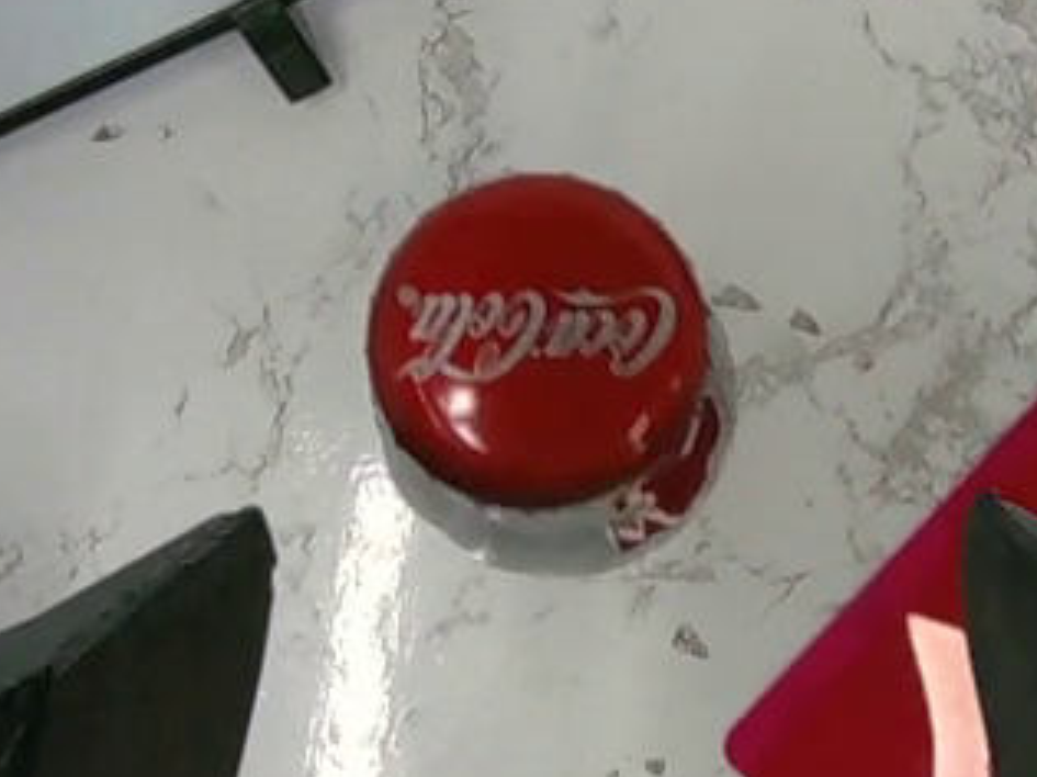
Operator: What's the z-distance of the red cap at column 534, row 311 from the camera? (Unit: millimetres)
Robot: 97 millimetres
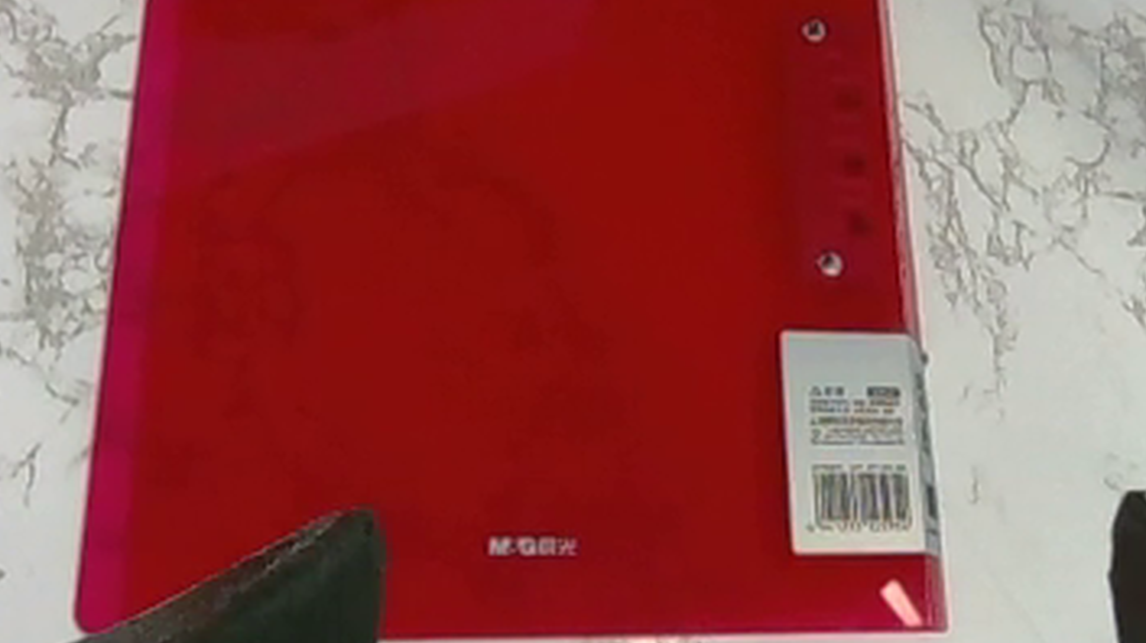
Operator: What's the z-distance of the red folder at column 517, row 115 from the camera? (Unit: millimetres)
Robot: 402 millimetres
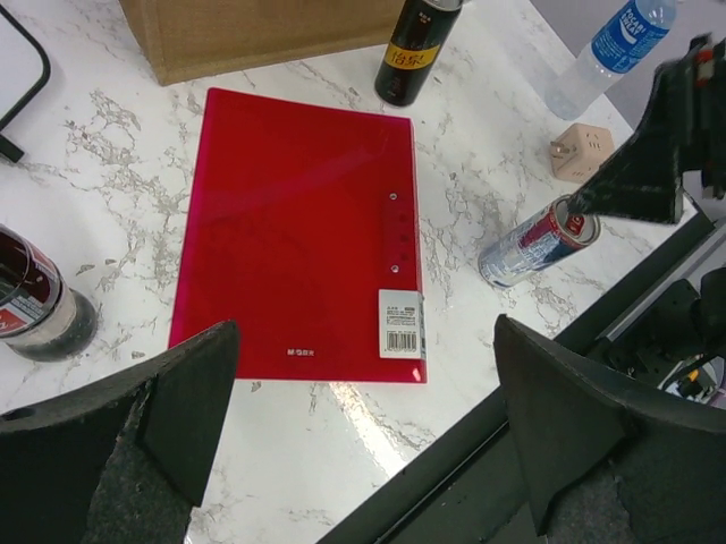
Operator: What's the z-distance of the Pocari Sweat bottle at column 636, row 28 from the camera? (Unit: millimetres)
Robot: 519 millimetres
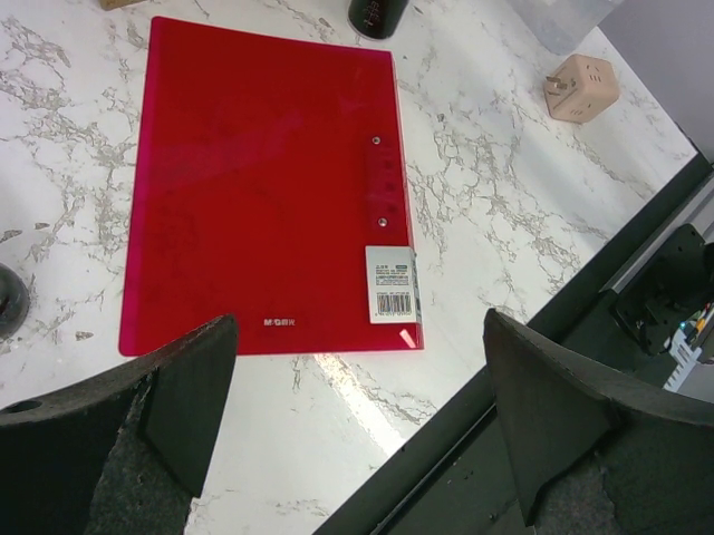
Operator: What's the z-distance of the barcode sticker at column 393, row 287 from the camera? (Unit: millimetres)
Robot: 388 millimetres
